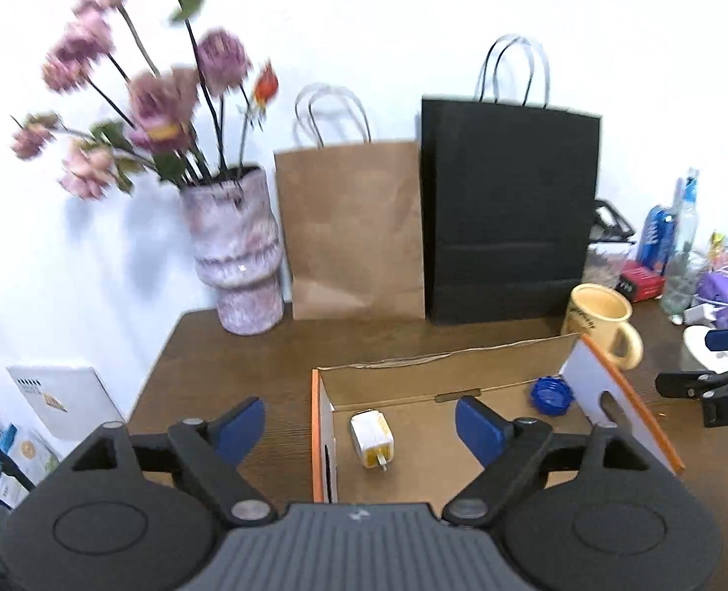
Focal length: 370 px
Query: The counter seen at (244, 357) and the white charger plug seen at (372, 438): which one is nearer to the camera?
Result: the white charger plug
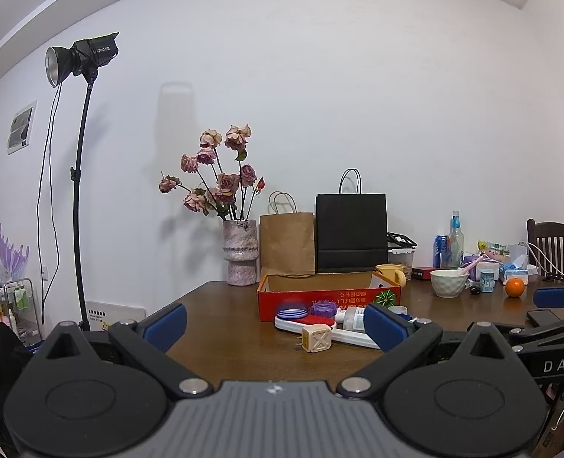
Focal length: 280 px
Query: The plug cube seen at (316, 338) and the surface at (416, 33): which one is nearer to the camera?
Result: the plug cube seen at (316, 338)
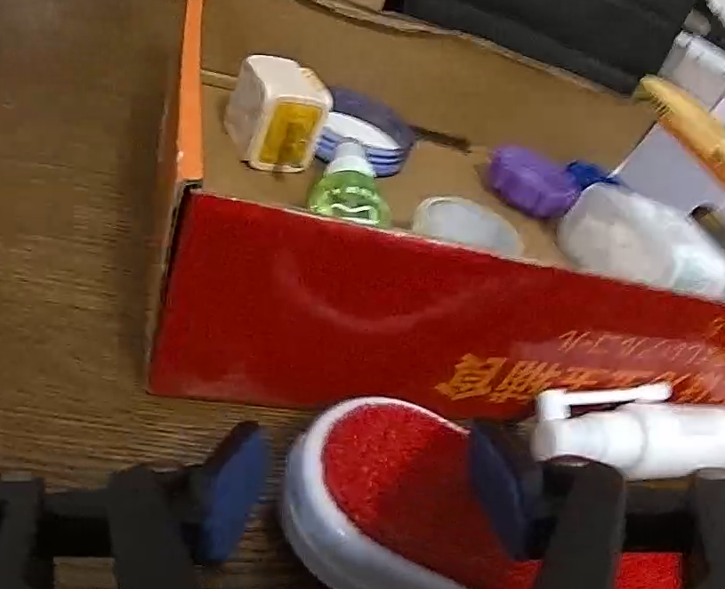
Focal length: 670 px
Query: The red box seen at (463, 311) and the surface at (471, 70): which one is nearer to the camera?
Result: the red box seen at (463, 311)
